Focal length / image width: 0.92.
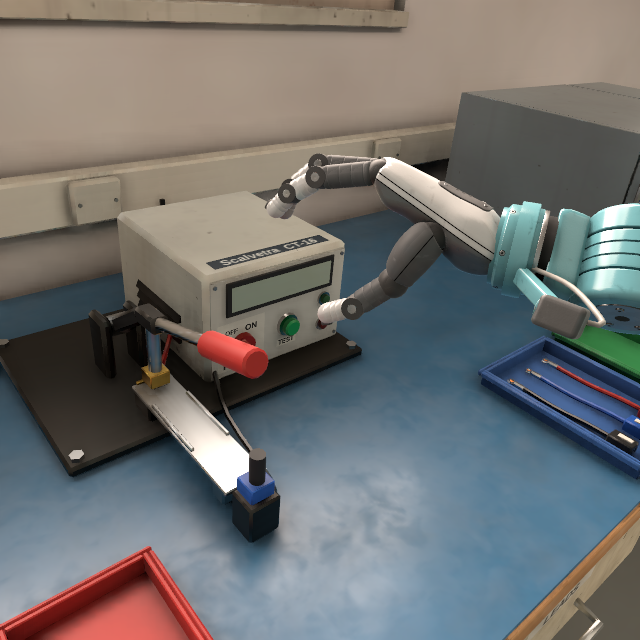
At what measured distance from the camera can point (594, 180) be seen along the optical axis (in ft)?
2.886

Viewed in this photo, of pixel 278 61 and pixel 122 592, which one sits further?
pixel 278 61

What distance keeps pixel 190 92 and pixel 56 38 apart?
0.653 feet

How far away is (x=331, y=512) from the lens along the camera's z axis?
54.6cm

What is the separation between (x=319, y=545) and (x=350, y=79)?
0.844m

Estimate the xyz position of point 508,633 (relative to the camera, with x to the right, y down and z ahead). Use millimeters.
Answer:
(146, 243, 456)

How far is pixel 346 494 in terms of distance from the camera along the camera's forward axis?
566mm

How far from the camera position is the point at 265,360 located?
1.468 ft

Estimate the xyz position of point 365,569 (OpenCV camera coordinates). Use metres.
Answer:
(0.038, 0.210, 0.496)

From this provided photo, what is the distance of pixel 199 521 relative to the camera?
0.525m

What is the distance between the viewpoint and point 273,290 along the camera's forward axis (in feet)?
2.190

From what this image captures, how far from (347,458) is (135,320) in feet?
0.844

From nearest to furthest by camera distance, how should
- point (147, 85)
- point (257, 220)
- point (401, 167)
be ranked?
point (401, 167), point (257, 220), point (147, 85)

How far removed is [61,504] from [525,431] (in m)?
0.486

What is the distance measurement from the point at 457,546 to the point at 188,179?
2.120 ft

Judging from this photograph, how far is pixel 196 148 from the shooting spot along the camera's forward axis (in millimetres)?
930

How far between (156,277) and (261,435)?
0.749 ft

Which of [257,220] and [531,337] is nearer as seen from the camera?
[257,220]

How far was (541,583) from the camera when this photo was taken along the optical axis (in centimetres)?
49.7

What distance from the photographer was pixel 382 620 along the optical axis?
0.457 meters

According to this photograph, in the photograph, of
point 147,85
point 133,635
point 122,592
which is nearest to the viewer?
point 133,635

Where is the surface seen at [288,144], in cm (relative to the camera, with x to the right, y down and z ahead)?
(-5.4, -30.4, 102.0)

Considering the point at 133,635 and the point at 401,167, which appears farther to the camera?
the point at 133,635
